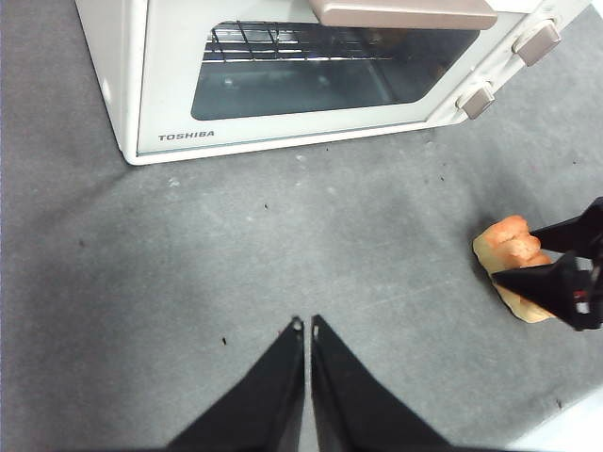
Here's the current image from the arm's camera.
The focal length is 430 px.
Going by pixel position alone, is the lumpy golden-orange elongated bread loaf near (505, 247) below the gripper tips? No.
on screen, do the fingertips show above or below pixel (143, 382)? Above.
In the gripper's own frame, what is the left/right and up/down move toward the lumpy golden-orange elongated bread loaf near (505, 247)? 18.9 cm right, 9.3 cm down.
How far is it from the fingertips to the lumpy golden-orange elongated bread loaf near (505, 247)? Roughly 34.7 cm.
